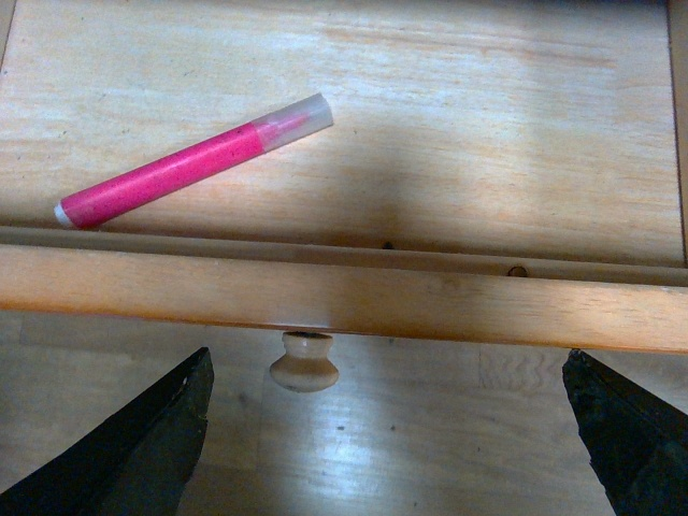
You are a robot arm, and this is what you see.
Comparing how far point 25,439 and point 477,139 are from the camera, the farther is point 25,439.
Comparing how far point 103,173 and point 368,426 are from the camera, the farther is point 368,426.
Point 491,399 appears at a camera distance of 48 cm.
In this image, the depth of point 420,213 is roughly 20 cm.
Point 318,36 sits 22 cm from the camera.
